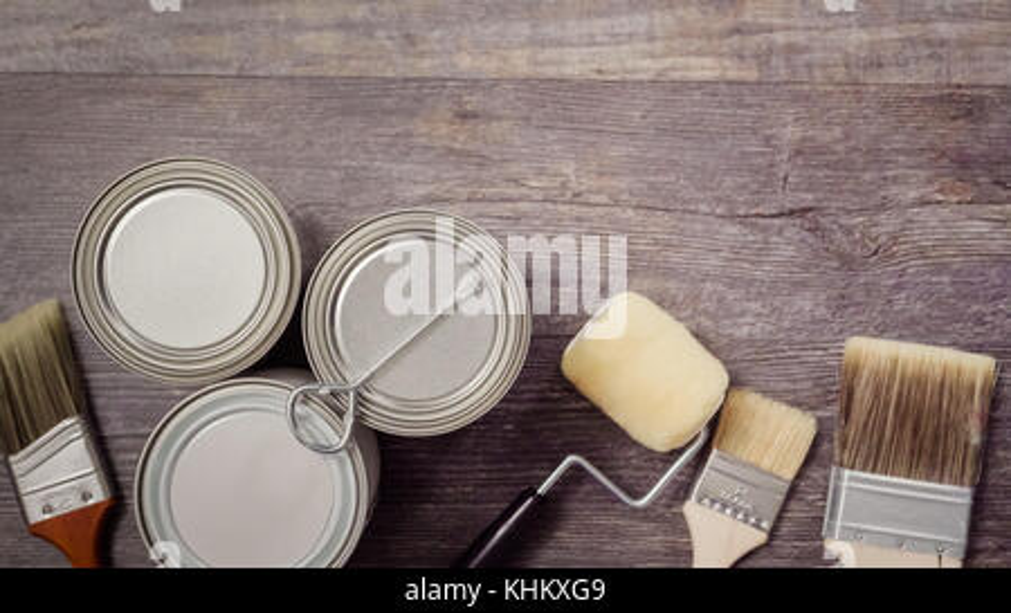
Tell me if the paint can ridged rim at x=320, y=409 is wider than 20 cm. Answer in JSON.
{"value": false}
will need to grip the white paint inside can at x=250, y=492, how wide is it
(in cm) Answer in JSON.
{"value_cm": 7.8}
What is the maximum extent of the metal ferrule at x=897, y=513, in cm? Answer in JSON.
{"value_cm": 7.5}
